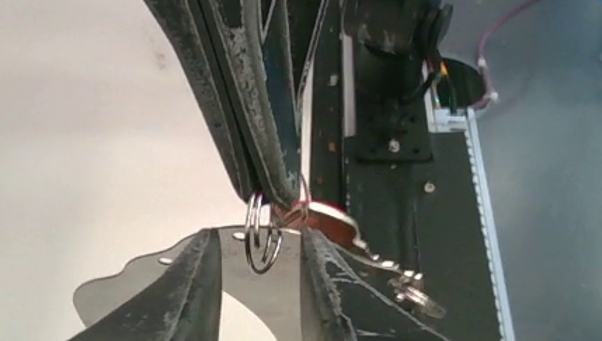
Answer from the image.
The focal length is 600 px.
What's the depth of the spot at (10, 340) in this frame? 481 mm
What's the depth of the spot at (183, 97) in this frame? 641 mm
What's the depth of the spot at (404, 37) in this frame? 520 mm
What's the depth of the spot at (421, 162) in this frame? 578 mm
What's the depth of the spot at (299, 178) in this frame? 144 mm
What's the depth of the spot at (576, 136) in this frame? 599 mm
